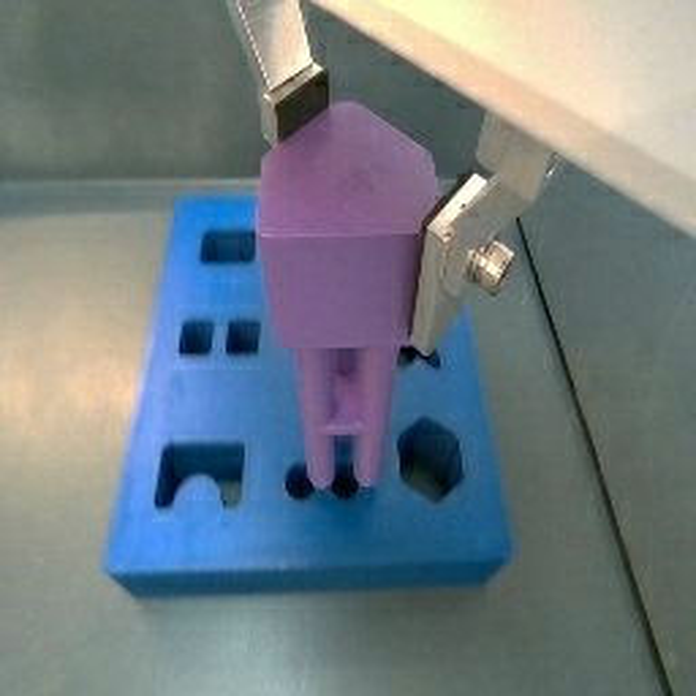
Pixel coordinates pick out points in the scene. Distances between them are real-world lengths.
distance the spot at [265, 93] to the spot at [205, 33] = 305 millimetres
camera distance the spot at [237, 626] minus the spot at [265, 93] = 133 millimetres
the spot at [436, 145] camera range = 441 millimetres
farther object (the spot at [205, 33] | the spot at [319, 172]) = the spot at [205, 33]
depth of the spot at [686, 292] = 289 millimetres
the spot at [72, 371] z distance from camera = 336 millimetres
